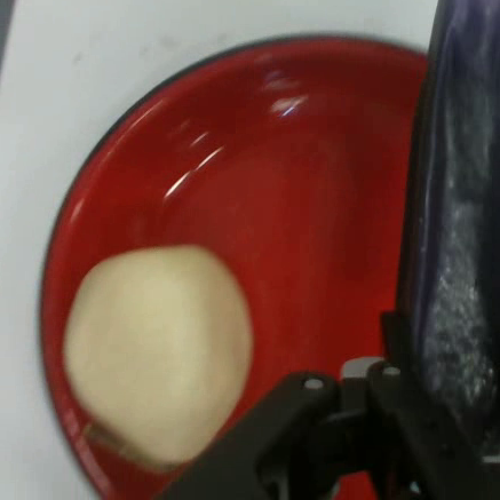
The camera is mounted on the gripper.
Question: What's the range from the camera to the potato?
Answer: 264 millimeters

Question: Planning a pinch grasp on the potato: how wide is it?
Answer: 73 millimeters

